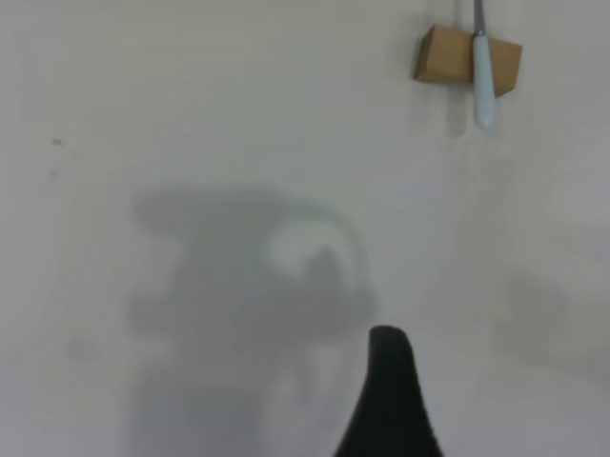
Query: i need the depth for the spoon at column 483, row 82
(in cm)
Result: 37.0
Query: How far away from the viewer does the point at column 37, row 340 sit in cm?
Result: 38.1
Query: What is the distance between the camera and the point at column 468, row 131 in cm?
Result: 40.9
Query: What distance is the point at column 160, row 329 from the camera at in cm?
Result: 38.8
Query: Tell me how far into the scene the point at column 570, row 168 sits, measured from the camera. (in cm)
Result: 41.4
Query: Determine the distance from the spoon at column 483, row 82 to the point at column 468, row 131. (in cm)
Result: 4.6
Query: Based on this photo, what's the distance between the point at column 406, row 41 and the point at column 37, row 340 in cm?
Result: 31.8
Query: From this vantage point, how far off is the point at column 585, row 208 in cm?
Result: 41.4
